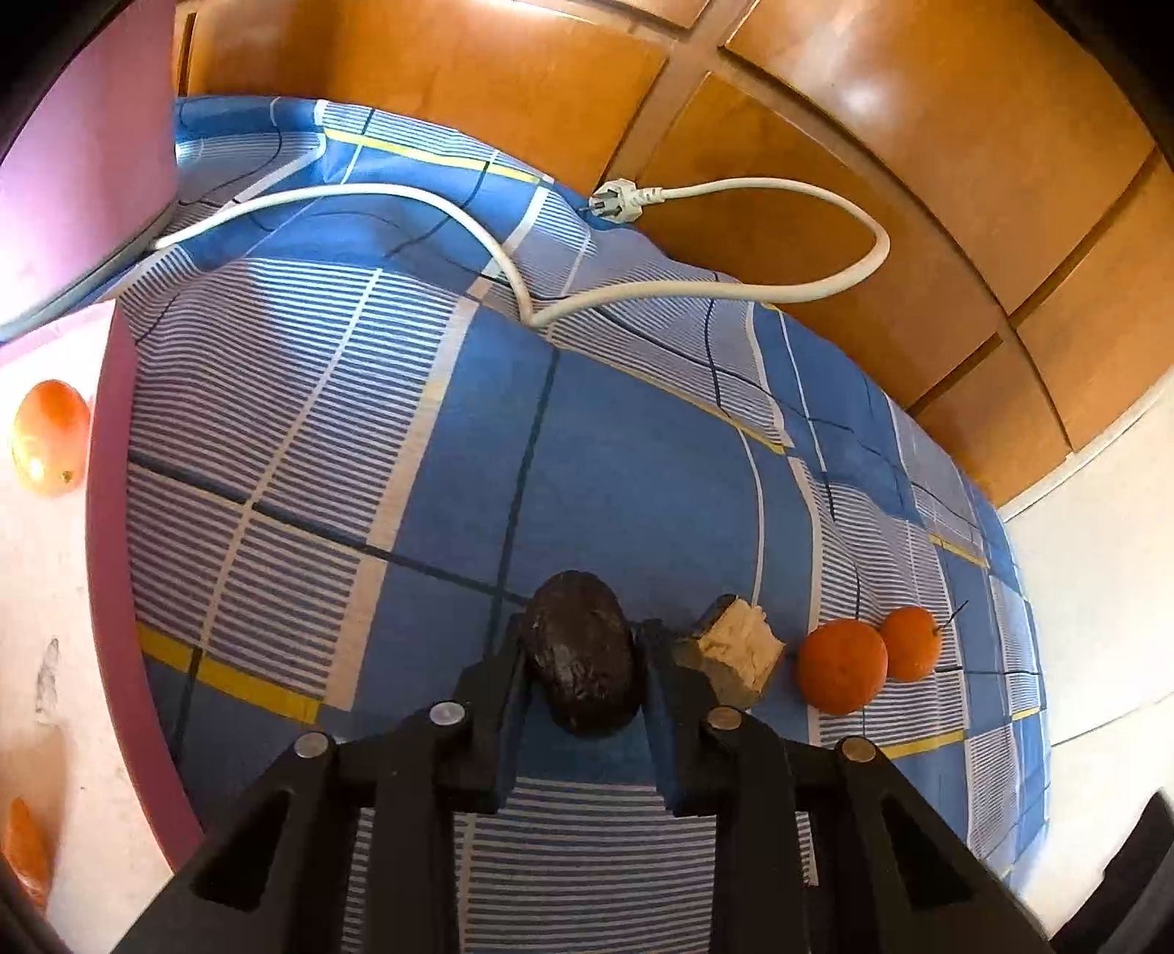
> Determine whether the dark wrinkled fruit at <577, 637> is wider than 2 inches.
no
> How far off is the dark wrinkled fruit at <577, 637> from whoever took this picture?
about 3.9 inches
